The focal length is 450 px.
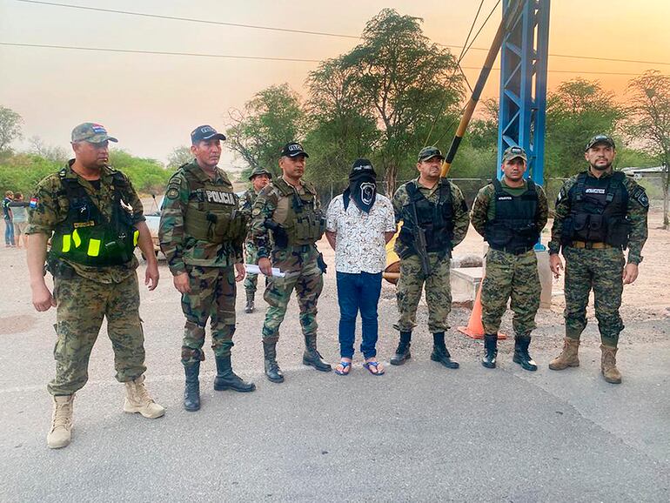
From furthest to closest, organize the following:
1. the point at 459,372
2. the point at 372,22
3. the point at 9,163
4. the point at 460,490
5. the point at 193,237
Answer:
the point at 9,163, the point at 372,22, the point at 459,372, the point at 193,237, the point at 460,490

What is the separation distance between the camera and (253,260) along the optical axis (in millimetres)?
5961

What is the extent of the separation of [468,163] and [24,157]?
32.8m

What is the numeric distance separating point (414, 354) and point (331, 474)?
199 cm

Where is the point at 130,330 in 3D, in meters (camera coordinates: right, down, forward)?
(-1.41, 0.54, 3.11)

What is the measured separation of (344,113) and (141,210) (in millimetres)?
16501

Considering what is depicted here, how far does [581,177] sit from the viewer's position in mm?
3793

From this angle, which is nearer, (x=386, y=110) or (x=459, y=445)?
(x=459, y=445)

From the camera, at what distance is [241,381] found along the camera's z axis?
3520 millimetres

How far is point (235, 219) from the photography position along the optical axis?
3.32 m

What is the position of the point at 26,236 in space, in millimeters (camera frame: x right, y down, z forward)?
(-1846, -91, 2699)

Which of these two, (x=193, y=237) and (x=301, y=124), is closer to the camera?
(x=193, y=237)

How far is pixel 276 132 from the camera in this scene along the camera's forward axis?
2150 centimetres

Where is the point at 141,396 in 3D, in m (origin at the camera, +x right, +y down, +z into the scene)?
(-1.35, 1.01, 3.14)

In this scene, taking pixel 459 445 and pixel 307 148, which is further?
pixel 307 148

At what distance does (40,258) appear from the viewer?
273 cm

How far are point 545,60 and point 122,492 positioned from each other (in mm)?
6215

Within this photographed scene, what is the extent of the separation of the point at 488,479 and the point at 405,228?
216cm

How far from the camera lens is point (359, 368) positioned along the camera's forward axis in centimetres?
393

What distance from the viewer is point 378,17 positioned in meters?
17.8

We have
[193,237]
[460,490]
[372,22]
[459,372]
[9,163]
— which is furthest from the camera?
[9,163]

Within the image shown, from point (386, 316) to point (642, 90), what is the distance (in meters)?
17.3

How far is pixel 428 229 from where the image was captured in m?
3.93
